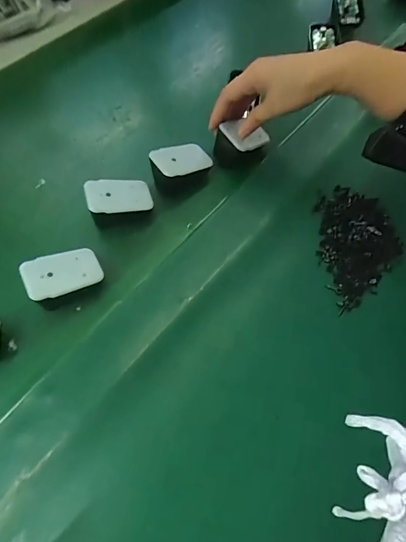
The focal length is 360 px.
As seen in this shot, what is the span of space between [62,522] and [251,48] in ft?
3.53

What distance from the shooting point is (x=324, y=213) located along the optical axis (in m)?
0.41

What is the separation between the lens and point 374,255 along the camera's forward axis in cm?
38.1

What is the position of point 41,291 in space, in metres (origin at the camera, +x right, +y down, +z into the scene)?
(-0.145, 0.018, 0.322)

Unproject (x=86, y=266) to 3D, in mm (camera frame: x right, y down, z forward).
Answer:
(-113, -5, 350)

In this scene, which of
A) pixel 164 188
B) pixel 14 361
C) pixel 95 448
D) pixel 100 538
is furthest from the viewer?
pixel 164 188

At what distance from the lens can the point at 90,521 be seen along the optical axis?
282 millimetres

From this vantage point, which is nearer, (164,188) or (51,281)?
(51,281)

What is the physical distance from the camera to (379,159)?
362mm

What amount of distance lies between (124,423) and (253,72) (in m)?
0.35

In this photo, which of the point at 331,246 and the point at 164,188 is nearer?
the point at 331,246

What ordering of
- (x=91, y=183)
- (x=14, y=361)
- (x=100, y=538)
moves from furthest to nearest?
(x=91, y=183), (x=14, y=361), (x=100, y=538)

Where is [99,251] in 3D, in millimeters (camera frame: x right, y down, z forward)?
(-111, -21, 383)

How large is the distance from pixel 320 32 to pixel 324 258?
35.0 centimetres

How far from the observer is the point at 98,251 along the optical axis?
0.38m

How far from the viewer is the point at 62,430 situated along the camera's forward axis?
307mm

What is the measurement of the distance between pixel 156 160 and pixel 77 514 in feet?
1.09

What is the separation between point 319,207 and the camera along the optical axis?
0.42 meters

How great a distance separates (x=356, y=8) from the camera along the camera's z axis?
1.770 feet

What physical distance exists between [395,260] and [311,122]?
8.92 inches

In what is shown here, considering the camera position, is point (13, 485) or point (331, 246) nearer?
point (13, 485)

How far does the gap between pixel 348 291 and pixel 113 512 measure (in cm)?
29.3

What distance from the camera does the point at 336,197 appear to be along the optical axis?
418 millimetres
